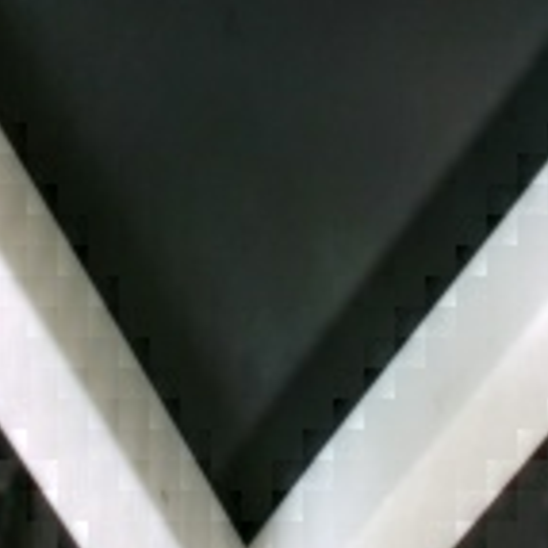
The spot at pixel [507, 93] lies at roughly 18 centimeters from the camera.
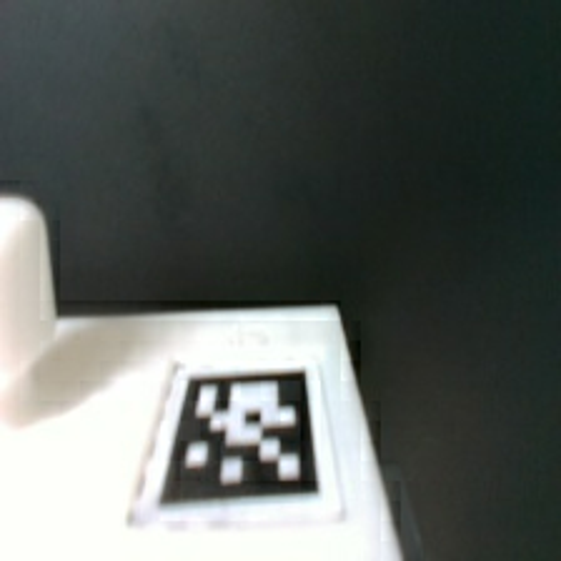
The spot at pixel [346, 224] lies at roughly 9 centimeters from the camera.
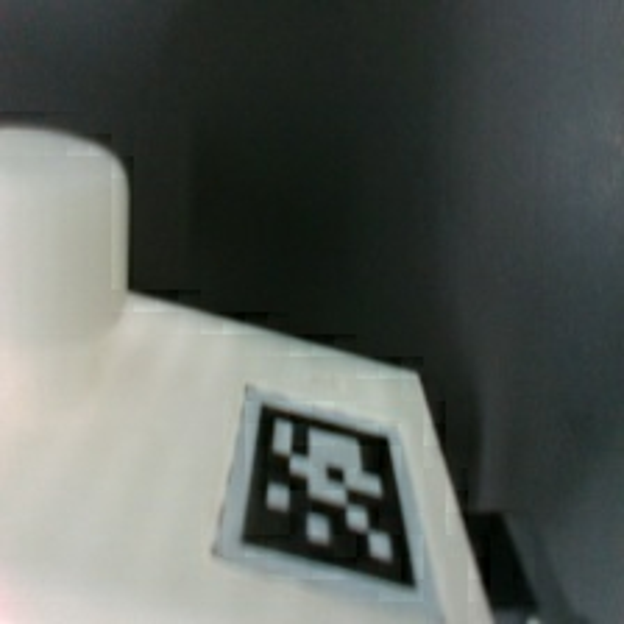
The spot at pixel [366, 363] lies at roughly 8 centimeters from the camera.
